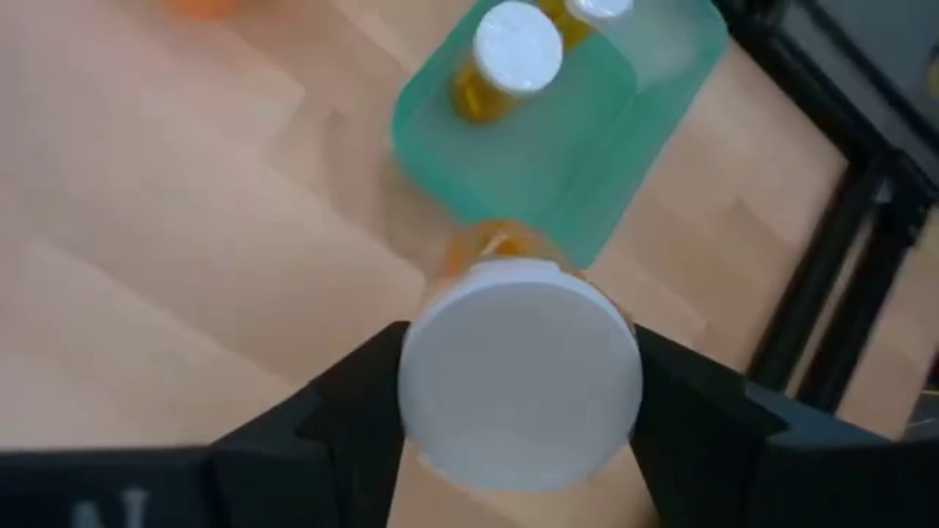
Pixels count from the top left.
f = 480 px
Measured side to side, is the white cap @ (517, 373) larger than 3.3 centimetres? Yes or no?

Yes.

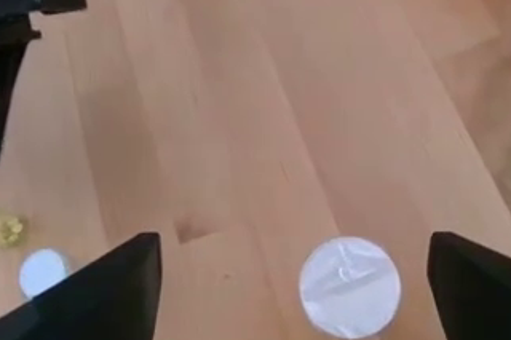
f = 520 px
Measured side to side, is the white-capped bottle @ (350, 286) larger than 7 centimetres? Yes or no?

No.

